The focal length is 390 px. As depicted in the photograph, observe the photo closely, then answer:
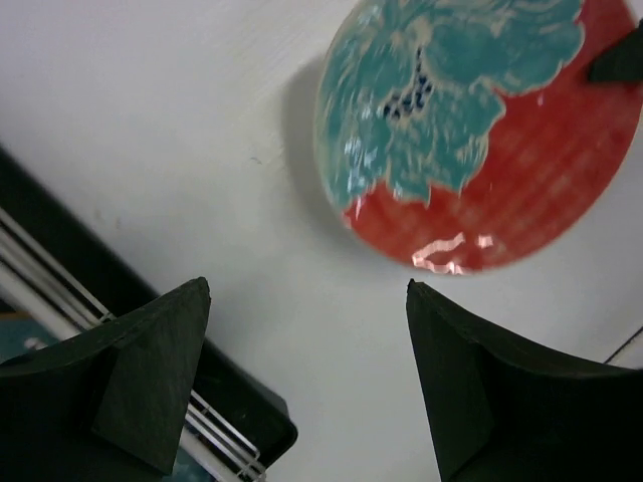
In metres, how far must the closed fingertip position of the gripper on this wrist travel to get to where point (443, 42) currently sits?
0.199

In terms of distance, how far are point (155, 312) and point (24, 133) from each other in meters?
0.295

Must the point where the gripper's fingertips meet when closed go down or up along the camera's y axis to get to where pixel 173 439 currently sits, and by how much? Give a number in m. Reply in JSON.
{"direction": "down", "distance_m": 0.040}

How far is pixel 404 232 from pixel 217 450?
231 millimetres

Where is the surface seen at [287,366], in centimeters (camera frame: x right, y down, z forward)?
(-3.6, 12.0, 37.9)

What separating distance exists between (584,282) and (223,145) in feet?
1.320

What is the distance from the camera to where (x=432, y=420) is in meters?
0.116

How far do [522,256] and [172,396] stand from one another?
27.2cm

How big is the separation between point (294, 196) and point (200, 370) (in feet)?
0.543

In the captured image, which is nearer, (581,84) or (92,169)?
(581,84)

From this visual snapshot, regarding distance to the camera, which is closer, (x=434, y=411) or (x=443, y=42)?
(x=434, y=411)

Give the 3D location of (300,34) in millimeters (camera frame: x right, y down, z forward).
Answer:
(-21, -176, 333)

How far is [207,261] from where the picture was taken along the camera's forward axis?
34.9 centimetres

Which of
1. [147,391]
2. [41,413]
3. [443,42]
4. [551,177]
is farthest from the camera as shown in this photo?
[551,177]

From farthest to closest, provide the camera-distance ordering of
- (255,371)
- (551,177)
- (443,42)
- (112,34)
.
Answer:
(255,371), (112,34), (551,177), (443,42)

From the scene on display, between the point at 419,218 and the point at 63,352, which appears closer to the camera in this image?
the point at 63,352

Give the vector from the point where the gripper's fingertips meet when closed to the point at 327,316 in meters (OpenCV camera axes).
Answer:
(0.008, 0.054, 0.229)

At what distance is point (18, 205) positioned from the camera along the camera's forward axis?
27.4cm

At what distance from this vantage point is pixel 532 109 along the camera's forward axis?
26.7 centimetres

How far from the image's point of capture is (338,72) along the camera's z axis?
25.0cm

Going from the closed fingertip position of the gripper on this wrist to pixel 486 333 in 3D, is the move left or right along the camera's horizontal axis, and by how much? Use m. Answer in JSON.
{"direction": "right", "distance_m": 0.045}

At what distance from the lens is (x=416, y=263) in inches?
11.82

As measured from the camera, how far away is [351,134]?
0.272 meters

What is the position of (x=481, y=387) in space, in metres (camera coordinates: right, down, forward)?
(0.032, 0.030, 0.079)

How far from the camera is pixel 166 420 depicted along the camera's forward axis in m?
0.110

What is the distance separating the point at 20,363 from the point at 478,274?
391mm

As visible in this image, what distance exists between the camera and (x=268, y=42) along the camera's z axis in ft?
1.082
